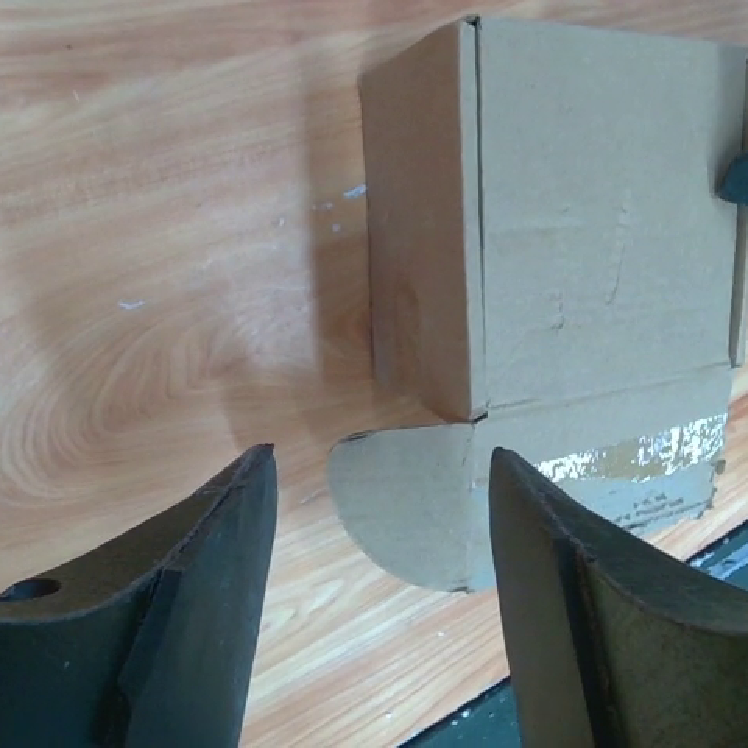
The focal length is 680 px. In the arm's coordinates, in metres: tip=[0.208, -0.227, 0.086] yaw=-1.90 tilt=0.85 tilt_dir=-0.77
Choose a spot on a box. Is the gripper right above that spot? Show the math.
Box: at (557, 133)
Going straight down, the gripper lands at: (275, 401)
Gap right in the picture ≈ 0.059 m
Gap up in the picture ≈ 0.079 m
Picture right, in the arm's axes = (cos(yaw), sin(yaw)) = (cos(-1.90), sin(-1.90)) = (-0.323, -0.946)
Picture up, in the arm's axes = (-sin(yaw), cos(yaw)) = (0.946, -0.323)
Move = gap right · picture right + gap up · picture up = 0.059 · (-0.323, -0.946) + 0.079 · (0.946, -0.323) = (0.056, -0.081) m
Target = tip + move = (0.208, -0.227) + (0.056, -0.081) = (0.264, -0.308) m
Length of the move = √(0.056² + (-0.081)²) = 0.098 m
Lined up (within 0.02 m)? 0.098 ≥ 0.02, so no
